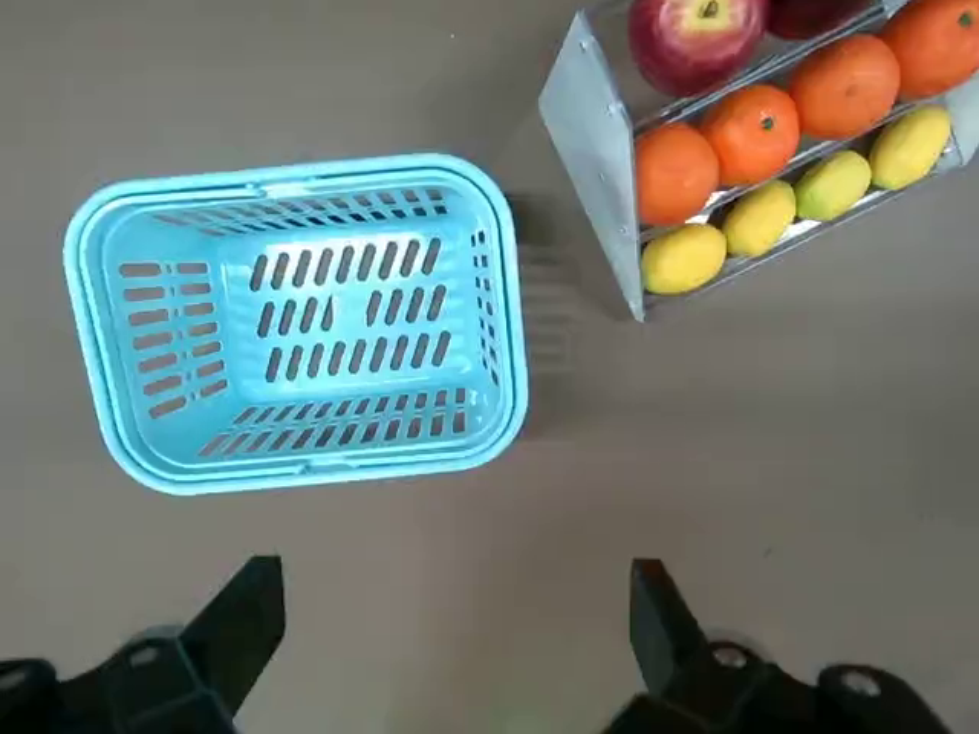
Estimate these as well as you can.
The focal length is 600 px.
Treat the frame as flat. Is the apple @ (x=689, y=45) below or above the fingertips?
In the frame, the apple @ (x=689, y=45) is above the fingertips.
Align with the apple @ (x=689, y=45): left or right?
Confirmed: right.
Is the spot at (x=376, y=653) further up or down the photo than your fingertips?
The spot at (x=376, y=653) is further down in the photo.
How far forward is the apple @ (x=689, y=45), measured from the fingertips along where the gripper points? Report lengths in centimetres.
About 21.2 centimetres, forward only.
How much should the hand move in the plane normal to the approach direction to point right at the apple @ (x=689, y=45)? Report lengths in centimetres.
Move the gripper 11.7 centimetres right and 21.5 centimetres up.
